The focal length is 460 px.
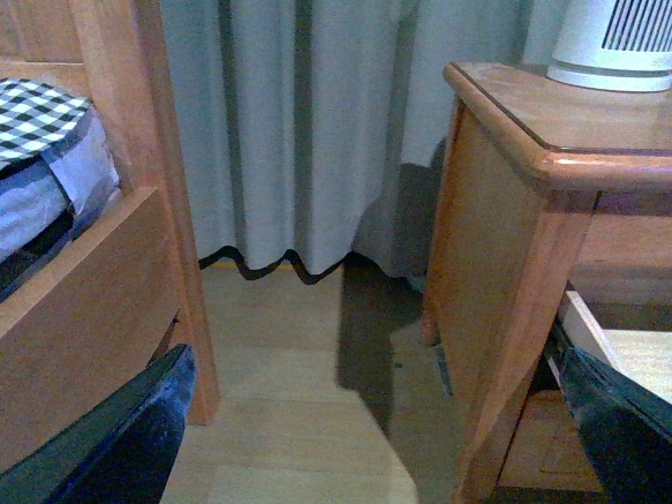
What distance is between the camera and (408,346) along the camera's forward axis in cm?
84.9

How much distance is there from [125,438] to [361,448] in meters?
0.64

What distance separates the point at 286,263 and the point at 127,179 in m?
0.65

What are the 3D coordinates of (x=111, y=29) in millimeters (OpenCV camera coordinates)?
(-195, -193, 402)

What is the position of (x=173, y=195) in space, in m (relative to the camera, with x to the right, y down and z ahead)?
(-0.179, -0.062, 0.507)

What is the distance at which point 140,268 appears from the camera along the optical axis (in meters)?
0.45

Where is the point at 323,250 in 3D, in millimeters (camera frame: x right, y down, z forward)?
(-28, -2, 996)

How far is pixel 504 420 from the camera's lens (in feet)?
1.47

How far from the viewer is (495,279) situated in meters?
0.43

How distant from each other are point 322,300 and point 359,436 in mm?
357

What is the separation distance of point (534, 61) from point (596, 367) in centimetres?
76.0

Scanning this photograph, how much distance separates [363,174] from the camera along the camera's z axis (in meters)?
0.93

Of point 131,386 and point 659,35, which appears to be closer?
point 131,386

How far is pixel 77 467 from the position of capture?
0.208 feet

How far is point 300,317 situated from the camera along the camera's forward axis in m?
0.92

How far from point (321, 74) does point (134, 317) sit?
20.82 inches

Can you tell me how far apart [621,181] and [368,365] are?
22.43 inches

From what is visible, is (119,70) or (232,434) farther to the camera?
(232,434)

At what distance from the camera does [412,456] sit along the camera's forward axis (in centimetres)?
64.3

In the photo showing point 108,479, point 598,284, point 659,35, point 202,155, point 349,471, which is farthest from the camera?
point 202,155

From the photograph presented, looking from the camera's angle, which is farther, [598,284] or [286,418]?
[286,418]

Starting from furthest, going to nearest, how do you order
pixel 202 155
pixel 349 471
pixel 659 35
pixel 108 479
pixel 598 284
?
1. pixel 202 155
2. pixel 349 471
3. pixel 659 35
4. pixel 598 284
5. pixel 108 479

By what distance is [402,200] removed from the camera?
90.3 cm
